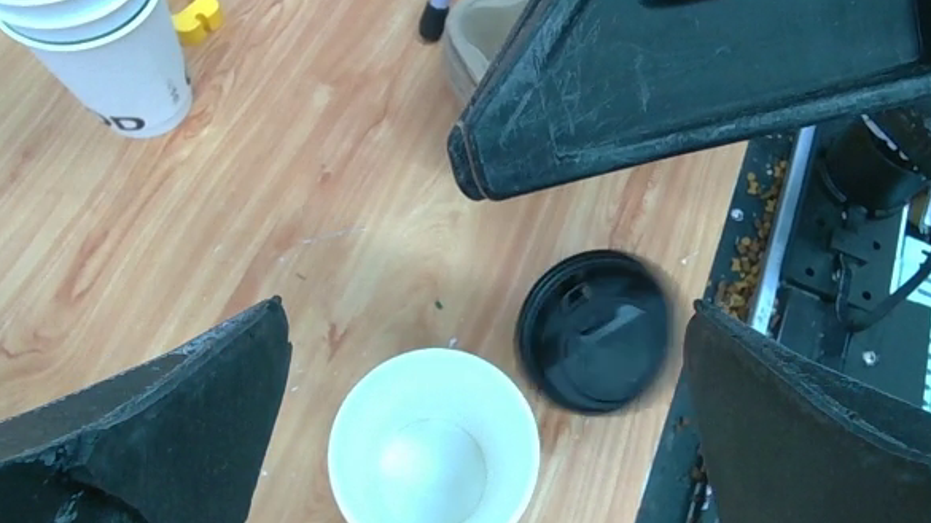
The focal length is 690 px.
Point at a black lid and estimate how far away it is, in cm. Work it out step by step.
Location: (591, 334)
Endpoints: (531, 377), (659, 286)
Size in the image = √((659 - 531)² + (377 - 286)²) = 157 px
True size ≈ 9.8 cm
Depth = focal length · true size / size in the image = 690 · 9.8 / 157 = 43.1 cm
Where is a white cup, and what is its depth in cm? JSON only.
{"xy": [436, 445], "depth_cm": 39.1}
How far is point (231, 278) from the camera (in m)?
0.426
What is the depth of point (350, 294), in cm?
42.9
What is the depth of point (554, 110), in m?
0.101
